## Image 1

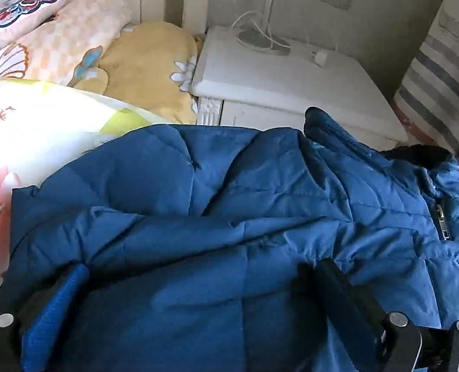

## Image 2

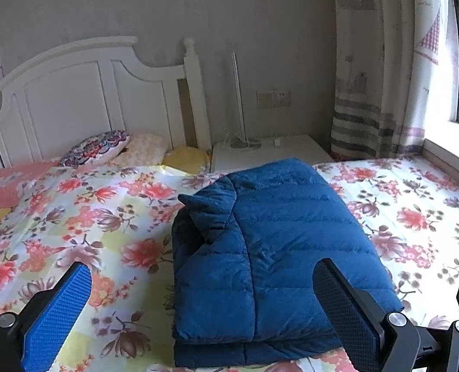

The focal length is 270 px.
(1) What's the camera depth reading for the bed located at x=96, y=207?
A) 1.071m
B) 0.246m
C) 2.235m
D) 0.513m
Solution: D
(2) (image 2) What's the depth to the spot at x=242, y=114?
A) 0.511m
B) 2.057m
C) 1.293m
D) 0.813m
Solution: C
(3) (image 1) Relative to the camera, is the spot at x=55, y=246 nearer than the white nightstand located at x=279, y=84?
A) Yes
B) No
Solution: A
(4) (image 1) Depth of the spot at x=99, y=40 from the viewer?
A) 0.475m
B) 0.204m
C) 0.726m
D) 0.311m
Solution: A
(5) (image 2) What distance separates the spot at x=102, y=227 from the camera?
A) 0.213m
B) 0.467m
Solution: B
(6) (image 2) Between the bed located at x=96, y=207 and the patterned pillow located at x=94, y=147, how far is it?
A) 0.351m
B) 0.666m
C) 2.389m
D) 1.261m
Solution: B
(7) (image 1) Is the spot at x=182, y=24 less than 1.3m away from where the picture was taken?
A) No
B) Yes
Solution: B
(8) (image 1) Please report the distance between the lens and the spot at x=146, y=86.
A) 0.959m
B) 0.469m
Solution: B
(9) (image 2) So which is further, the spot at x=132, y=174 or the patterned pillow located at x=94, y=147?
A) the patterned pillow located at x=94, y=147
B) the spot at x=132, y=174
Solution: A
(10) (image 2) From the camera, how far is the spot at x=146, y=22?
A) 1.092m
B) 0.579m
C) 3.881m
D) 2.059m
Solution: A
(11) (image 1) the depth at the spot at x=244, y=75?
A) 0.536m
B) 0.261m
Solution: A
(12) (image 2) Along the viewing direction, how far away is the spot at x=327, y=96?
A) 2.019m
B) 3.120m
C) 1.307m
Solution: C
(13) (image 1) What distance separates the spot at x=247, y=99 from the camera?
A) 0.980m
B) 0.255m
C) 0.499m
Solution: C
